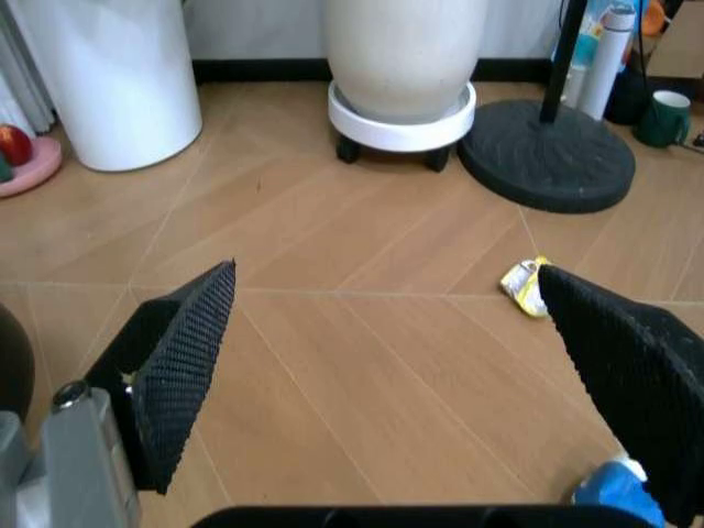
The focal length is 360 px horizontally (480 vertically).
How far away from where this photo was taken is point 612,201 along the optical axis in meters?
0.775

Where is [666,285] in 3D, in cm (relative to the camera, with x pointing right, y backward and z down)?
(58.9, -64.3, 2.6)

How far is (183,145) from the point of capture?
3.239 feet

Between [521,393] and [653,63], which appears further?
[653,63]

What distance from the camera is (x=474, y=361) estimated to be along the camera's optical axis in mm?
556

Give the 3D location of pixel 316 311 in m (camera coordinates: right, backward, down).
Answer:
(-0.056, -0.626, 0.060)

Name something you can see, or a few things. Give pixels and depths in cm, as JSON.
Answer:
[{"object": "wrapper", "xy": [525, 283], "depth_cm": 63.2}, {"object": "blue-white scrap", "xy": [622, 491], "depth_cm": 38.1}]

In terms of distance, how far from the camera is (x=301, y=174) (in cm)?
90.1

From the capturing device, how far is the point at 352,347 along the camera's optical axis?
57.8 cm

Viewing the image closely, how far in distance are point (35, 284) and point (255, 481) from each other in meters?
0.570

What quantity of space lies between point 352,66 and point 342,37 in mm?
50

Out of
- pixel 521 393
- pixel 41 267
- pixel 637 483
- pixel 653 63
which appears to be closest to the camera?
pixel 637 483

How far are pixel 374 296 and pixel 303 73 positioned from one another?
0.876 meters

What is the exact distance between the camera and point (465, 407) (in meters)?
0.511

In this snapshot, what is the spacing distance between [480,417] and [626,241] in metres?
0.485

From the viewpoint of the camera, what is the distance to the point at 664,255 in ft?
2.265

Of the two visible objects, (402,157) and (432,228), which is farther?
(402,157)

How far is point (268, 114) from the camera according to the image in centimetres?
111.8
